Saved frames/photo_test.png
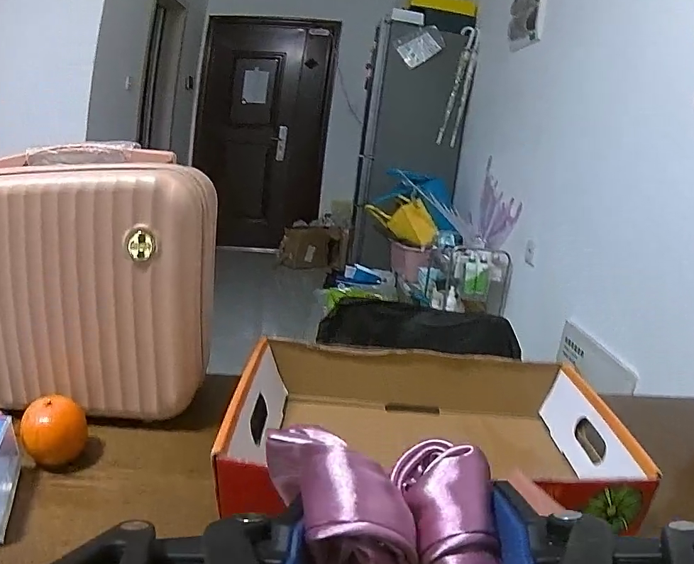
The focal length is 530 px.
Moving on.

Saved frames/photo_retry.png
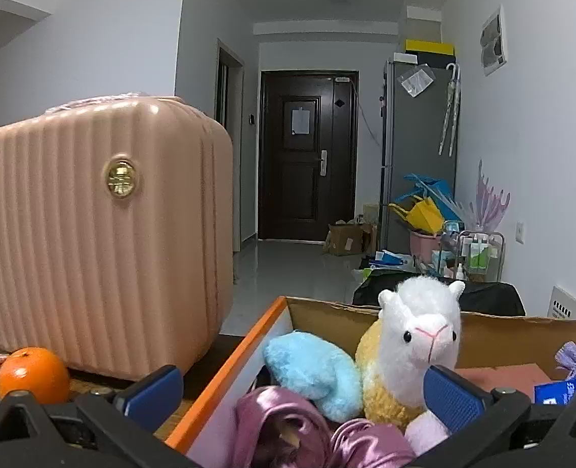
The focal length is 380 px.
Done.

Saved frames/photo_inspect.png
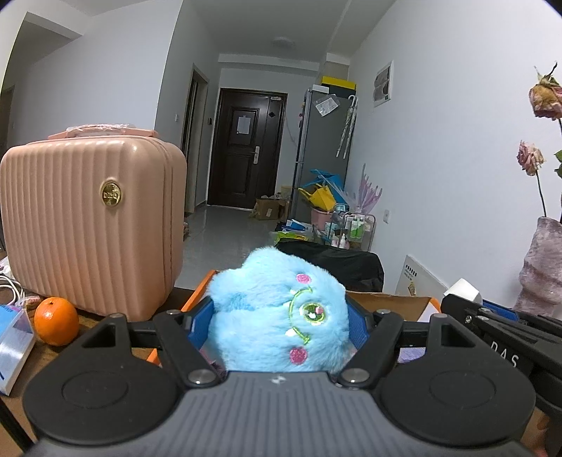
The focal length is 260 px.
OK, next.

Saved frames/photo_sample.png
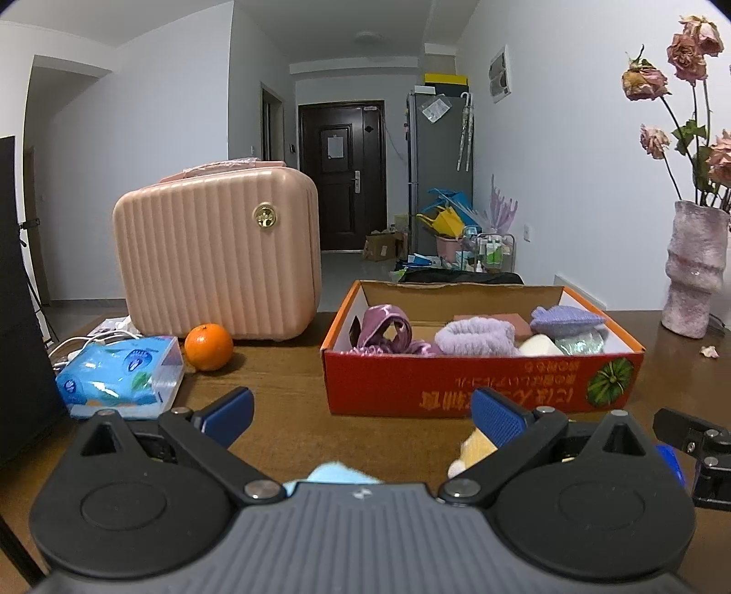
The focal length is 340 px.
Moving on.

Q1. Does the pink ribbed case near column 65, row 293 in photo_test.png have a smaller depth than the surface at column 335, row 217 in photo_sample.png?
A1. yep

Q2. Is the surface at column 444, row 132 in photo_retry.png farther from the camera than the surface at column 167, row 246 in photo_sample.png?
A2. yep

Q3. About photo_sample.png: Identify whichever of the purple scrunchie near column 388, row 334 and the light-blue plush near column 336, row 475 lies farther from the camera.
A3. the purple scrunchie

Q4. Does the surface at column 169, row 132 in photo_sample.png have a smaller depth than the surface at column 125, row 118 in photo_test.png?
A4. yep

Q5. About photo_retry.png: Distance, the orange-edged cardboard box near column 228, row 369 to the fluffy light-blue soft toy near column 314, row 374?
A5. 0.06m

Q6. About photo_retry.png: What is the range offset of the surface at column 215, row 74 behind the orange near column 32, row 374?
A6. 2.91m

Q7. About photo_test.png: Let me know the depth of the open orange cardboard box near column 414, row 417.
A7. 0.54m

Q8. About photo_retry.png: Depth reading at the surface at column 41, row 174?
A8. 0.26m

